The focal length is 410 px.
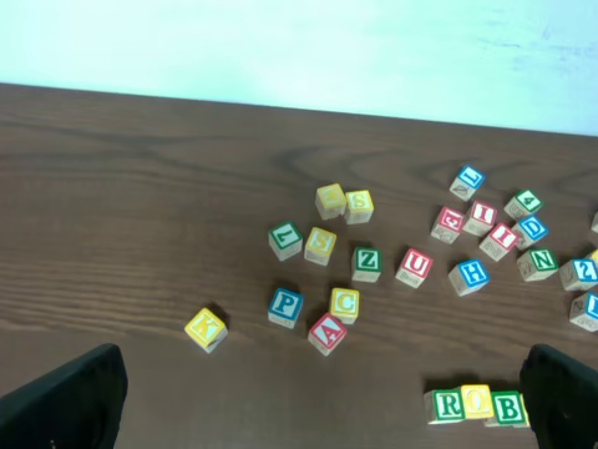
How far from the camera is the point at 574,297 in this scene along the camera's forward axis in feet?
1.577

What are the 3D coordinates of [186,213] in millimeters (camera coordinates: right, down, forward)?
(-143, -14, 524)

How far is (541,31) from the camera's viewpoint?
0.480 m

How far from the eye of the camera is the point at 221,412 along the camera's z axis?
41.0 cm

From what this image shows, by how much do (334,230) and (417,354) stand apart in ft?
0.588

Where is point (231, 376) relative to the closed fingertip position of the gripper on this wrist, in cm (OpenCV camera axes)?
(-7.5, 12.5, 33.3)

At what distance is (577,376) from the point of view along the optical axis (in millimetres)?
74

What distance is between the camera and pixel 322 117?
61.4 cm

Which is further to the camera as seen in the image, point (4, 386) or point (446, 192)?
point (446, 192)

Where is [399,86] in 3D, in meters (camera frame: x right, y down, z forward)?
(0.144, -0.197, 0.572)

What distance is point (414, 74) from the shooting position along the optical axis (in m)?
0.551

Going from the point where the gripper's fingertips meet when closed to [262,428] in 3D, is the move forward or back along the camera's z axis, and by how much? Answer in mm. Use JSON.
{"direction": "forward", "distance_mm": 309}

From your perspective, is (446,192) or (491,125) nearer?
(446,192)

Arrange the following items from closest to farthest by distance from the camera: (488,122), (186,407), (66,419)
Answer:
1. (66,419)
2. (186,407)
3. (488,122)

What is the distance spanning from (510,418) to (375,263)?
20.4 cm

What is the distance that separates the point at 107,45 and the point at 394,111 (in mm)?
413

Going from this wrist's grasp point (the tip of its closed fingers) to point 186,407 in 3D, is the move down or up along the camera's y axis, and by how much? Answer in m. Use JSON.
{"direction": "down", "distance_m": 0.150}

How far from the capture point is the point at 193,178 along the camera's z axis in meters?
0.551

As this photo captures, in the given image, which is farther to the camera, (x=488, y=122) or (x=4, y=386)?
(x=488, y=122)

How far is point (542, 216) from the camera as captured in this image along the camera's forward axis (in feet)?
1.762

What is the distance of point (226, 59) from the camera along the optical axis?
0.557m

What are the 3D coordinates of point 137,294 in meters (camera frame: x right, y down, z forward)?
(-0.183, 0.080, 0.469)

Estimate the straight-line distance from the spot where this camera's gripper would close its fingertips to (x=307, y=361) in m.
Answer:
0.360

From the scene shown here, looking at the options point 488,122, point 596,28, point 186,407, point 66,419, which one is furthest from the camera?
point 488,122

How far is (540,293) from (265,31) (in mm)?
475

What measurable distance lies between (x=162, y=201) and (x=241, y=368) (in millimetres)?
238

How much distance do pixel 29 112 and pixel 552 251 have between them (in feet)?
2.468
